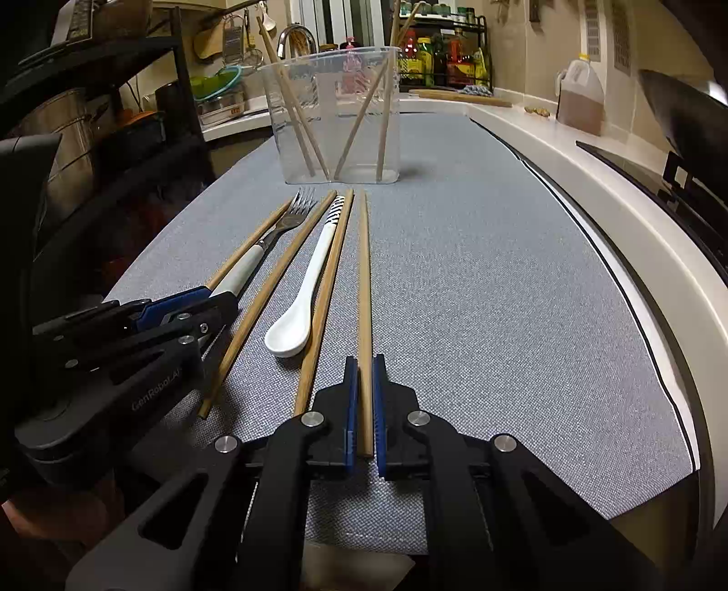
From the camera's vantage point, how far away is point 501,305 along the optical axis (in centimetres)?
15.4

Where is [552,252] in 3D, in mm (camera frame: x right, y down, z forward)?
(152, -36, 185)

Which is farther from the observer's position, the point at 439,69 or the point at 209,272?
the point at 439,69

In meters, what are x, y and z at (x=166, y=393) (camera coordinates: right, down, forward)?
(-0.067, 0.033, 0.074)

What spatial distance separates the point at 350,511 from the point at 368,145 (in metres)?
0.309

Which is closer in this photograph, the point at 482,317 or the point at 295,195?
the point at 482,317

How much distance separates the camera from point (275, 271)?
0.185 m

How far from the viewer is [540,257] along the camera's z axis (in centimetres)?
18.1

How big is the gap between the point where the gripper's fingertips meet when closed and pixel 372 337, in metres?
0.023

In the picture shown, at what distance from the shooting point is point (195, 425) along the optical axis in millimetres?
111

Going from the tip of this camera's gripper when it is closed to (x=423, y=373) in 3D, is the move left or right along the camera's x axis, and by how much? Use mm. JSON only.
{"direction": "right", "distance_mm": 28}

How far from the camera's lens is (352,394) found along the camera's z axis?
9.6 centimetres

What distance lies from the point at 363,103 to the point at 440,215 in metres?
0.144

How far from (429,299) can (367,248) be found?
0.064 m

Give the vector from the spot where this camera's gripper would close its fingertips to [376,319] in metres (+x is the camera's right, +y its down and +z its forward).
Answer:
(0.006, -0.024, 0.025)

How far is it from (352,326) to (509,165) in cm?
33.8

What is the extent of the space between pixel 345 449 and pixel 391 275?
0.409 ft

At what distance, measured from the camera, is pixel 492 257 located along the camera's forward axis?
18.6 centimetres

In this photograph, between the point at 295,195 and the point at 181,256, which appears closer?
the point at 181,256

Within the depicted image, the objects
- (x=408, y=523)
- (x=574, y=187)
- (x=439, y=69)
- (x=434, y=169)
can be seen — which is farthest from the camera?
(x=439, y=69)

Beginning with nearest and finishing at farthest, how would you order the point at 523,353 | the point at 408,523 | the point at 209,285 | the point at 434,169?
the point at 408,523 → the point at 523,353 → the point at 209,285 → the point at 434,169

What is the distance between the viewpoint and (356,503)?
0.087 m

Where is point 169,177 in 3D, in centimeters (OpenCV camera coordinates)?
(-60.0, -37.0, 64.9)

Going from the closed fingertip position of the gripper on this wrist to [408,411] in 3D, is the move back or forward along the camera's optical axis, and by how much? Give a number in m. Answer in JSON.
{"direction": "back", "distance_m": 0.044}

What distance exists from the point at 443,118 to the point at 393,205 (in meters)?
0.503

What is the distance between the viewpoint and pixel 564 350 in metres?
0.125

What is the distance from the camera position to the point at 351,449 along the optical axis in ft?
0.232
